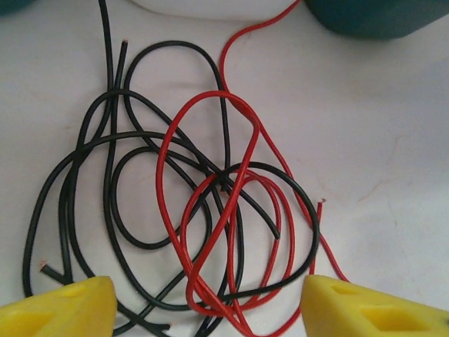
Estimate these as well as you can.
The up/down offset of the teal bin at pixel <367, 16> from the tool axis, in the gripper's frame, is 0.084 metres up.
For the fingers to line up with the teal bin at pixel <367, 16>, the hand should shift 0.123 metres right.
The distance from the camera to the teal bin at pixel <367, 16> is 0.230 metres.
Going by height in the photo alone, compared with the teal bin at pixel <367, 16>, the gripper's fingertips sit lower.
